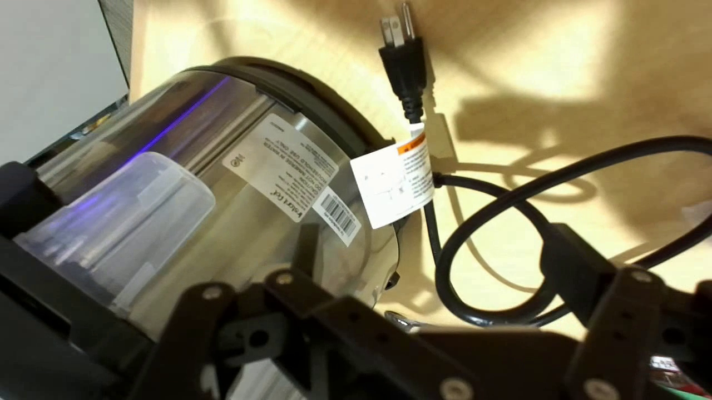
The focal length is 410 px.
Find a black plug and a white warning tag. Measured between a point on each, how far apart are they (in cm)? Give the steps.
Black plug: at (401, 51), depth ~ 24.3 cm
White warning tag: at (287, 168), depth ~ 26.4 cm
Difference across the image ~ 9.9 cm
Depth difference = 26.4 - 24.3 = 2.1 cm
Straight-line distance = sqrt(difference across the image**2 + depth difference**2) = sqrt(9.9**2 + 2.1**2) = 10.1 cm
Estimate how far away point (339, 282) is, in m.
0.28
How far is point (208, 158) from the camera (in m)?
0.25
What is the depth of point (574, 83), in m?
0.23
